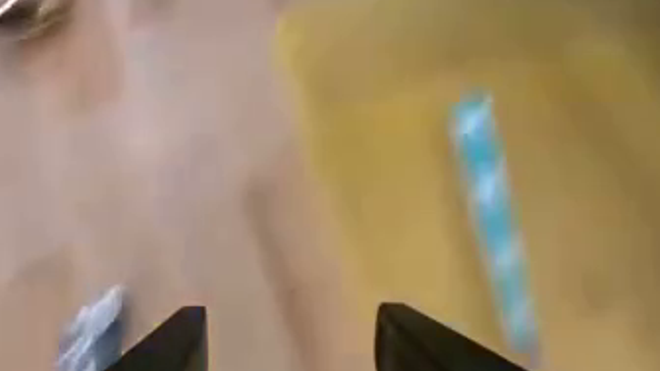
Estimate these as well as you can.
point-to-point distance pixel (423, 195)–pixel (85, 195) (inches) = 7
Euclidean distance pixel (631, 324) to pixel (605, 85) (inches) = 5
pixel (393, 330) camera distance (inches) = 4
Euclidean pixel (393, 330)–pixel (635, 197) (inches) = 9
